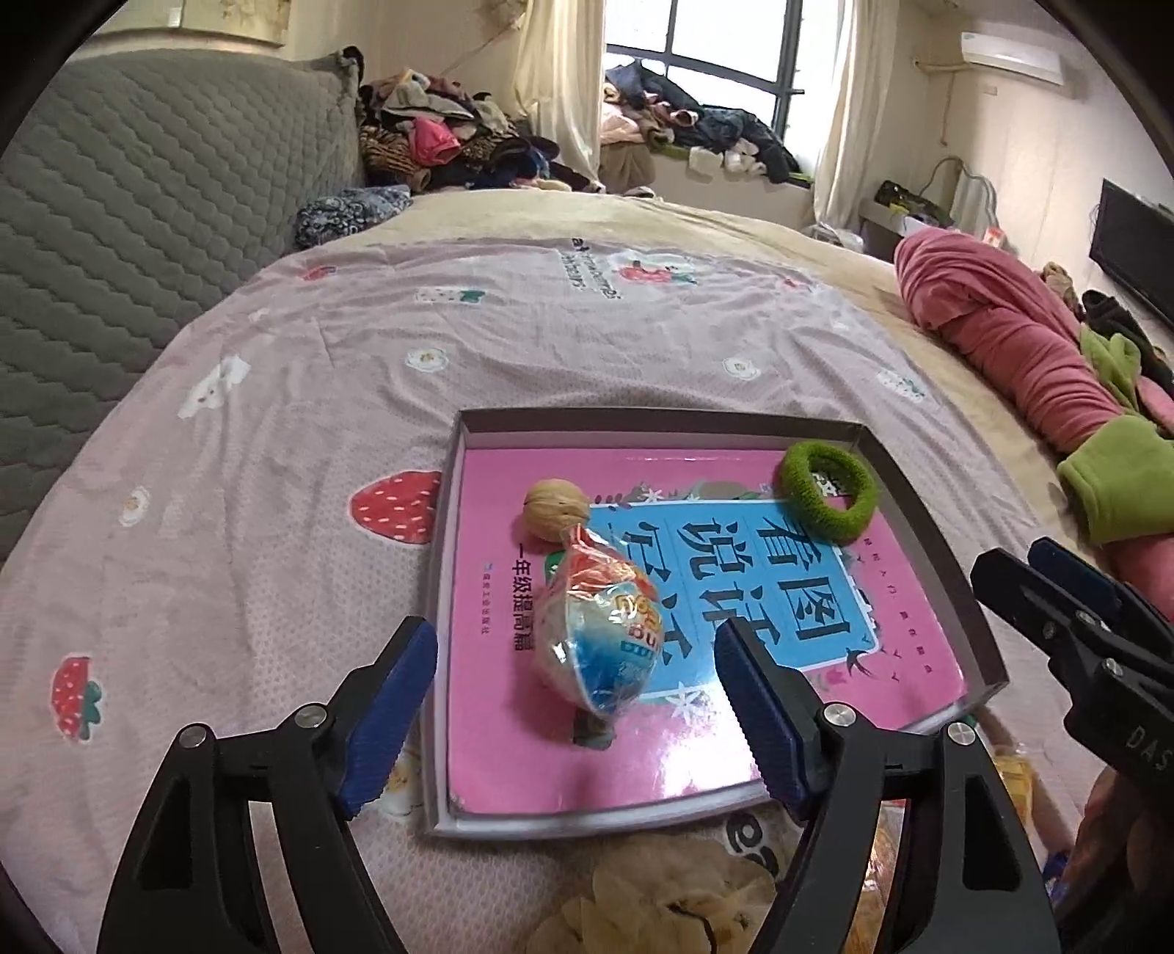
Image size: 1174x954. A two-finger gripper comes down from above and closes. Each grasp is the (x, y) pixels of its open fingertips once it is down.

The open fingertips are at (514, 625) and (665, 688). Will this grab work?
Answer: Yes

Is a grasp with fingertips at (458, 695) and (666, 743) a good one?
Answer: No

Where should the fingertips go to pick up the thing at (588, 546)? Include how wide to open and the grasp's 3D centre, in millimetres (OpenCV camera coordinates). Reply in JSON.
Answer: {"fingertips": [[517, 605], [679, 666]], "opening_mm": 74, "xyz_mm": [7, 57, 187]}

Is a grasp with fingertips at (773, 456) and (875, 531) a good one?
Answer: Yes

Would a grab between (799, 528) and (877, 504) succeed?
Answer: Yes

